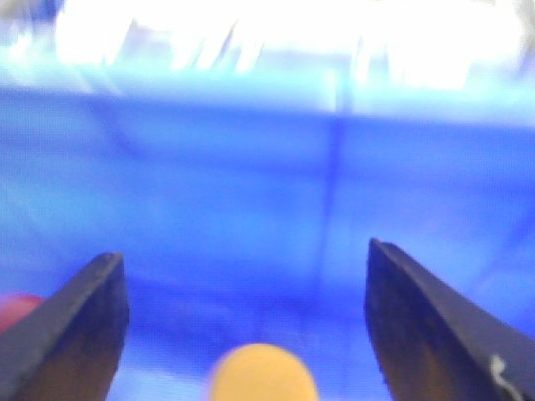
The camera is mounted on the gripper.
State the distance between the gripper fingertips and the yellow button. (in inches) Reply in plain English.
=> Right now, the yellow button is 3.4 inches from the gripper tips.
